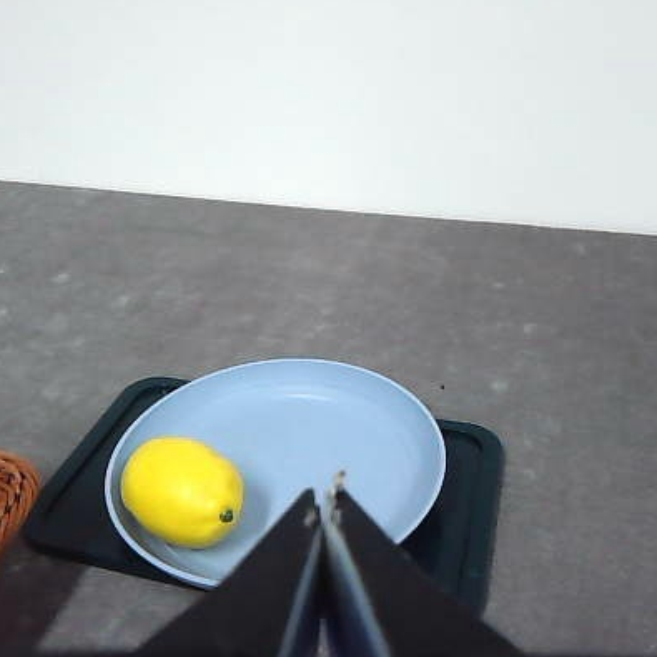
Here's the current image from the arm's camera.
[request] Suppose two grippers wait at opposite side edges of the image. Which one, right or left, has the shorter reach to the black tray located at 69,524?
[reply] Left
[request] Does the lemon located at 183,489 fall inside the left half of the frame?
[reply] Yes
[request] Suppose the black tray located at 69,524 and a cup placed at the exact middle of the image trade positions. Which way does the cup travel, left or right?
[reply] Left
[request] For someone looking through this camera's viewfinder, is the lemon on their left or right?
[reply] Left
